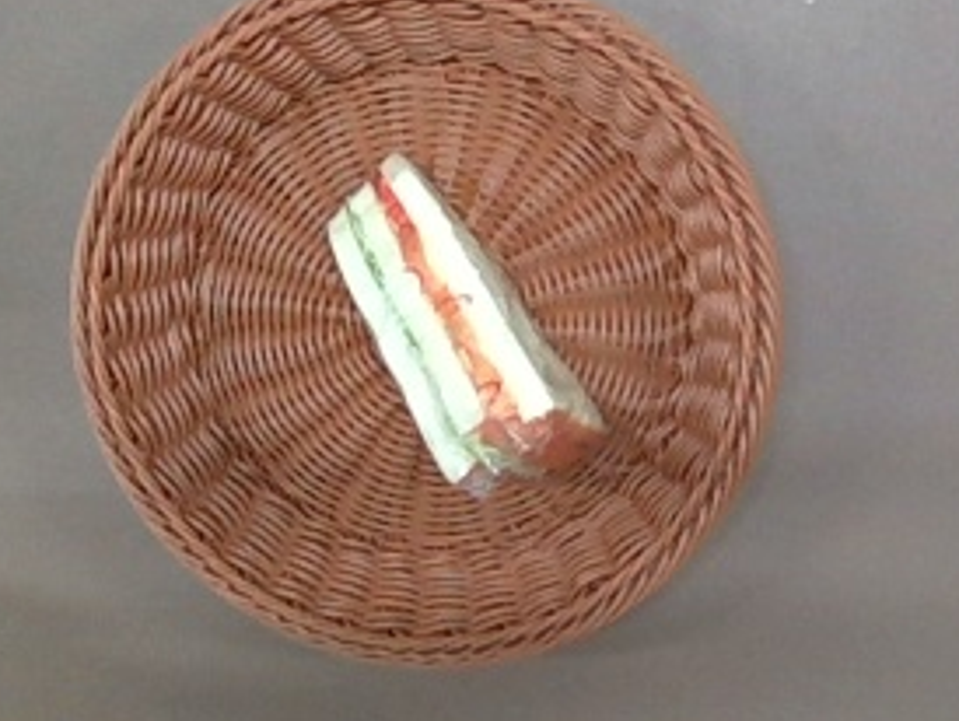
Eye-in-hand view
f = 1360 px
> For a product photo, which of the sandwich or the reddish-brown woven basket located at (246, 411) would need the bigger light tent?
the reddish-brown woven basket
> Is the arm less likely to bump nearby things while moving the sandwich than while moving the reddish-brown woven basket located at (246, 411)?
yes
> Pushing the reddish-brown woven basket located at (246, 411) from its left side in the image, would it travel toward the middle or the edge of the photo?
the middle
